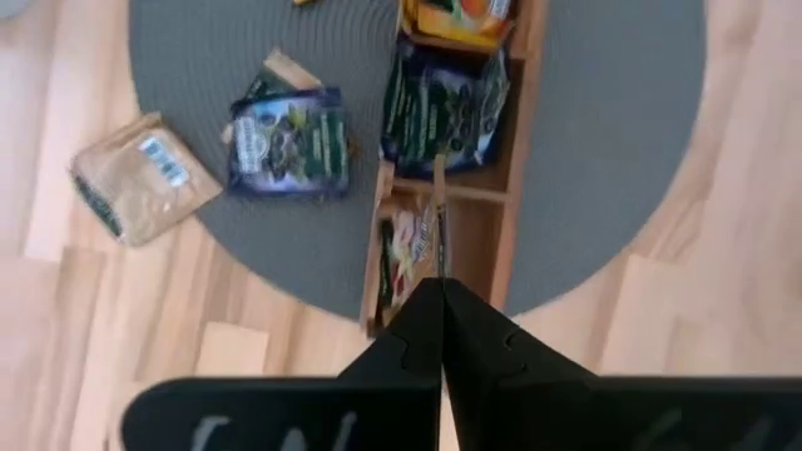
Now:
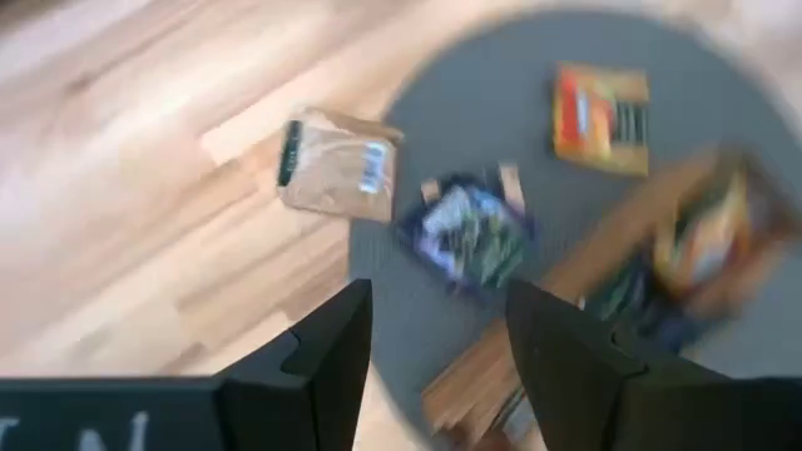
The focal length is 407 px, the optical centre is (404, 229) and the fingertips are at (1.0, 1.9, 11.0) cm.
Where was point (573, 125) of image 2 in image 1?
out of view
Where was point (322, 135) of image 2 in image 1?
[106, 171]
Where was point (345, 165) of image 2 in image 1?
[144, 179]
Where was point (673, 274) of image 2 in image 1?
[469, 28]
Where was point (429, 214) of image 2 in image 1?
[239, 158]
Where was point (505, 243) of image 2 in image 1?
[323, 126]
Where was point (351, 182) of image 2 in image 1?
[162, 186]
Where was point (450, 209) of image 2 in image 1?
[249, 139]
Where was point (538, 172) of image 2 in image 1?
[301, 36]
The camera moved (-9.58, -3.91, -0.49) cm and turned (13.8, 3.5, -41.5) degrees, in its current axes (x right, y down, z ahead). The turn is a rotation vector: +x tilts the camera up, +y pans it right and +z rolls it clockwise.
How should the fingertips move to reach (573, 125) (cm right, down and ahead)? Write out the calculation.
Same point in image 1: out of view, so can't triangulate
Depth: about 28.0 cm
Right of the camera = (x - centre x) * depth / focal length = (573 - 404) * 28.0 / 407 = 11.6 cm
Down from the camera = (y - centre y) * depth / focal length = (125 - 229) * 28.0 / 407 = -7.2 cm
Offset = (right, down, depth) - fingertips = (11.6, -7.2, 28.0) - (1.0, 1.9, 11.0) = (10.6, -9.1, 17.0) cm
Would closing now pinch that exact spot? no
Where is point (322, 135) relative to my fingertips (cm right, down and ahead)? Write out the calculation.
Same point in image 1: (106, 171)
Lens distortion: small
Corrected for the turn = (106, 171) rotated by (-13.8, -3.5, 41.5) degrees = (168, 74)
Disparity in x = 168 - 322 = -154 px
Pixels from centre = 168 - 404 = -236 px
Depth = (focal length * move right - pixels from centre * move ahead) / disparity = (407 * (-9.58) - (-236) * (-0.49)) / (-154) = (-3899.06 - 115.64) / (-154) = -4014.7 / (-154) = 26.1 cm
Right of the camera = (x - centre x) * depth / focal length = (322 - 404) * 26.1 / 407 = -5.3 cm
Down from the camera = (y - centre y) * depth / focal length = (135 - 229) * 26.1 / 407 = -6.0 cm
Offset = (right, down, depth) - fingertips = (-5.3, -6.0, 26.1) - (1.0, 1.9, 11.0) = (-6.3, -7.9, 15.1) cm
Would closing now pinch that exact spot? no
